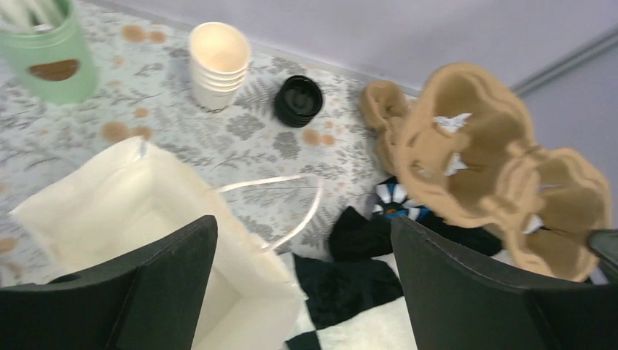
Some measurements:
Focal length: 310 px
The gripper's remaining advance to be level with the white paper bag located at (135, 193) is 147 mm.
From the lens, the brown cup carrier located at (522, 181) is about 232 mm away.
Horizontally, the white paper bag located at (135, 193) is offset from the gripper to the left.
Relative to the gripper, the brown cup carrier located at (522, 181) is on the right.
